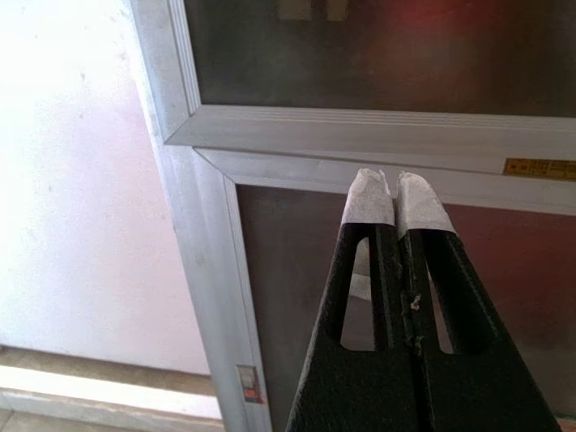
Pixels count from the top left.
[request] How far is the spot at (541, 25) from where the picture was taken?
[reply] About 334 millimetres
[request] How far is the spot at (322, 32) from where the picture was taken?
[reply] About 372 millimetres
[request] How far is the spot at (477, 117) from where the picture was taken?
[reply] About 388 millimetres
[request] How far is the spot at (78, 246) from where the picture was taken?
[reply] About 930 millimetres
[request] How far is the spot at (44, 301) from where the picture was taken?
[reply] About 1067 millimetres
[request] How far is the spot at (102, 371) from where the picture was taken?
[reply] About 1167 millimetres
